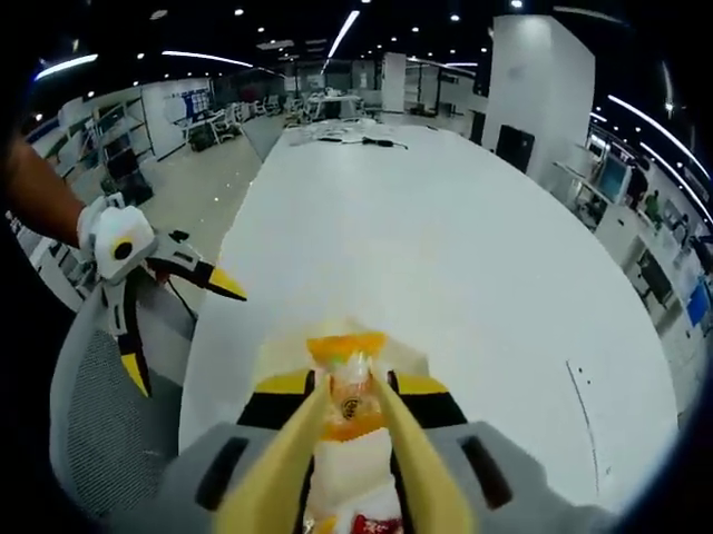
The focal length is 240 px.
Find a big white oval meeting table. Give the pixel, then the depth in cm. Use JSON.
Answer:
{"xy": [468, 278], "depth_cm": 37.6}

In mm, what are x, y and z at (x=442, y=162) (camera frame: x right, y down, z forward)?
(356, -422, 816)

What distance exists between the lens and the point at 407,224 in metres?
0.487

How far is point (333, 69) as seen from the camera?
434.4 cm

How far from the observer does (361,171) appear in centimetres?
69.5

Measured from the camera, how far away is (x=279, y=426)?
0.200ft

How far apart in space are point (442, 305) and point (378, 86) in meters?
6.395

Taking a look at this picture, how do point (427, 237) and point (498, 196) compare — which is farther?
point (498, 196)

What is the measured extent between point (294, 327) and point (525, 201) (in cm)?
81.4

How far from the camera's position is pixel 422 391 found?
0.084 metres

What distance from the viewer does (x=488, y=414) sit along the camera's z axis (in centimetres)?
21.3

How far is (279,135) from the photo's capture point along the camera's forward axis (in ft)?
3.647

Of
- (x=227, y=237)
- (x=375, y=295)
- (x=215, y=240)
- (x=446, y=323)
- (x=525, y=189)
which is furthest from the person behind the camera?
(x=215, y=240)

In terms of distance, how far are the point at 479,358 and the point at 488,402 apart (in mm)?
65

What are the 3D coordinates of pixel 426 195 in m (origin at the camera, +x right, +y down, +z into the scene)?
(0.197, -0.200, 0.591)

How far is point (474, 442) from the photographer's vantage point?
49mm

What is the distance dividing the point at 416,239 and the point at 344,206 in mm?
189

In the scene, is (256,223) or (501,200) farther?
(501,200)
